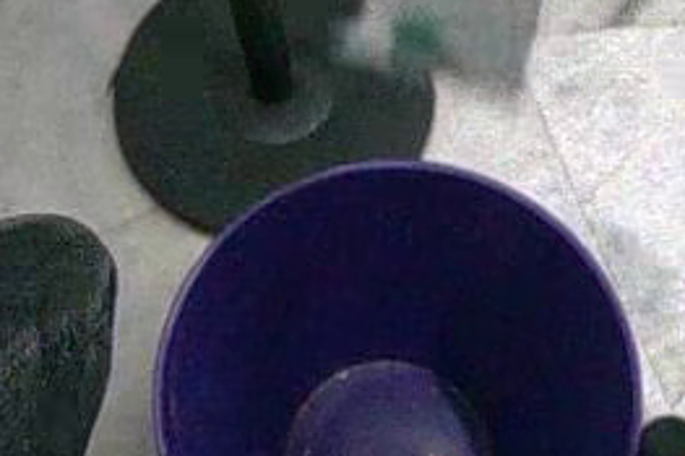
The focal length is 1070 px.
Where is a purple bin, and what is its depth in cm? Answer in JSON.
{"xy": [402, 407], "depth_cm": 84.1}
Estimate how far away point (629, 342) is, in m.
0.587
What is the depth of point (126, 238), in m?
0.899
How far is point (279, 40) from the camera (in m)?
0.850
